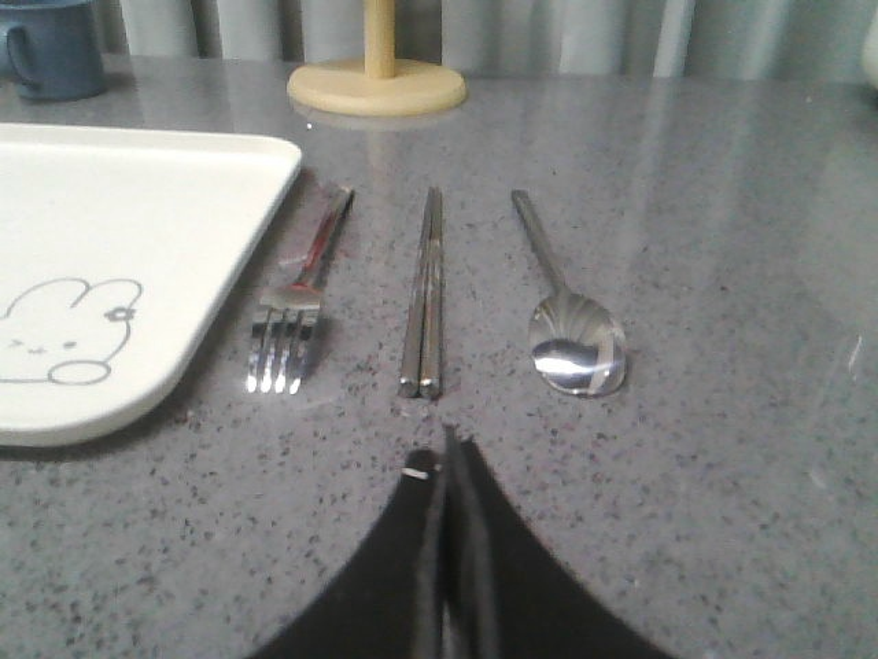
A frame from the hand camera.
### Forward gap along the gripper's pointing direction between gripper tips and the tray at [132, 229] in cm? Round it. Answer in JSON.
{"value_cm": 23}

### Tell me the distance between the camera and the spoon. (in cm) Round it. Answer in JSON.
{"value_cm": 26}

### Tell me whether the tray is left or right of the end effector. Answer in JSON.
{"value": "left"}

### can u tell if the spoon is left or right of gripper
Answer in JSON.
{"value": "right"}

